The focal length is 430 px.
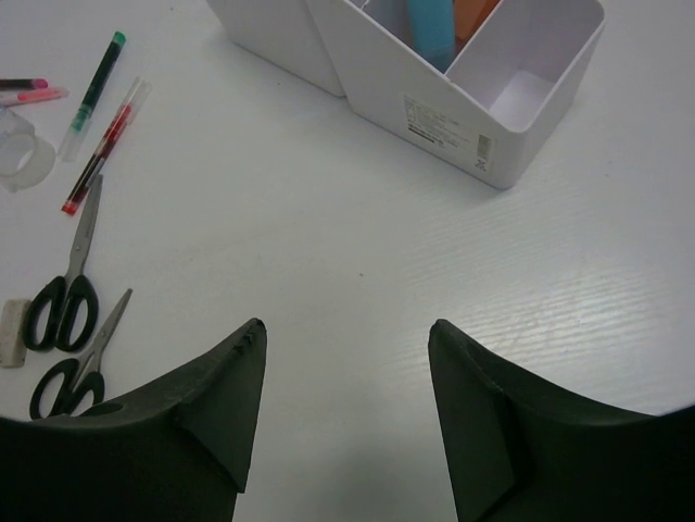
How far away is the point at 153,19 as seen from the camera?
42.5cm

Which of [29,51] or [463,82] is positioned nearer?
[463,82]

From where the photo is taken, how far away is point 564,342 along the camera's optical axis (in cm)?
25.1

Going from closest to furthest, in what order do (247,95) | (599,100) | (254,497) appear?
(254,497), (599,100), (247,95)

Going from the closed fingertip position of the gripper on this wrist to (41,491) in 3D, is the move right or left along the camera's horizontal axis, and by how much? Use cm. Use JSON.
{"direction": "left", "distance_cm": 3.2}

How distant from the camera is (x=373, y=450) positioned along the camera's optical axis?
0.846 ft

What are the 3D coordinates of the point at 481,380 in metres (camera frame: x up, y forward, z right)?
(-0.025, 0.091, 0.028)

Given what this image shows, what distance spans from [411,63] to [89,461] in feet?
0.734

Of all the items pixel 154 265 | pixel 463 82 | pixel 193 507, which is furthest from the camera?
pixel 154 265

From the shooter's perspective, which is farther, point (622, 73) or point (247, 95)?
point (247, 95)

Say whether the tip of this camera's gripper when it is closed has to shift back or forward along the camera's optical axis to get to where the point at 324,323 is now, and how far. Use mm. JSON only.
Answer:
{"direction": "forward", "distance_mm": 140}

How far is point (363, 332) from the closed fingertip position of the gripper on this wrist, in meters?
0.134

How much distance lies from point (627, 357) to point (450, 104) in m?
0.174

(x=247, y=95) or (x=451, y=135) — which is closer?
(x=451, y=135)

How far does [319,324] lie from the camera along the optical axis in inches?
11.39

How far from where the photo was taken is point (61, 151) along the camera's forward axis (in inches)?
15.68

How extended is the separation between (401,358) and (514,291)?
8.2 cm

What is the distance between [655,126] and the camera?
0.908 ft

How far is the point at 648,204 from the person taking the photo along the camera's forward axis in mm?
263

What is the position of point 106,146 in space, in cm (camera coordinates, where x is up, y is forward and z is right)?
(10.6, 37.9, -22.0)

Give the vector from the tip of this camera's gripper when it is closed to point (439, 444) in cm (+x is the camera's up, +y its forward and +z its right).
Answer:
(-8.3, 10.2, 5.3)

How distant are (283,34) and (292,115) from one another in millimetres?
62

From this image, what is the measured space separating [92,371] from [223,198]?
0.534ft

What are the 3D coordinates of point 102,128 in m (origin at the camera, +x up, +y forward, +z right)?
(0.126, 0.396, -0.234)

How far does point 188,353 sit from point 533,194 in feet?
0.865

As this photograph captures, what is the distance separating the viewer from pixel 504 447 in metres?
0.078

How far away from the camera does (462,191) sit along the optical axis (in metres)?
0.294
